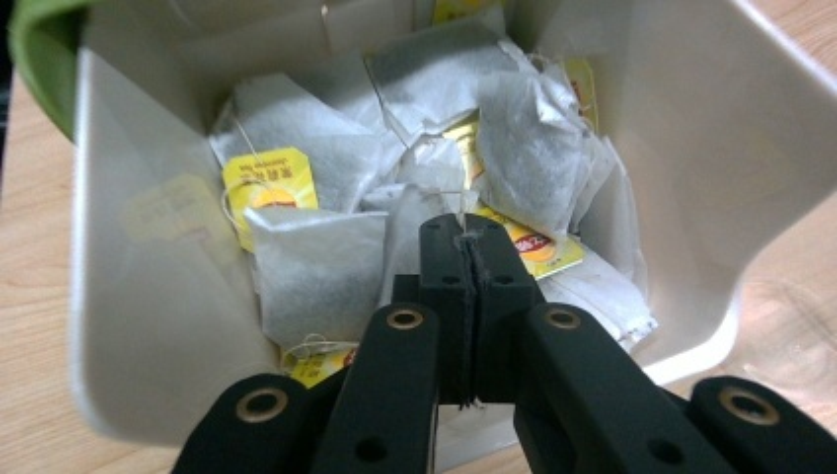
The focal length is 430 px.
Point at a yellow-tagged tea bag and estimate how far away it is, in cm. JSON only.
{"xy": [269, 180], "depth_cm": 13.8}
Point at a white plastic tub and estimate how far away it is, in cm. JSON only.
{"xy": [719, 101], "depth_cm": 9.8}
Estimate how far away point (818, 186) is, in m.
0.084
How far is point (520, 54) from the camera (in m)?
0.153
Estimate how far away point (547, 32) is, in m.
0.154
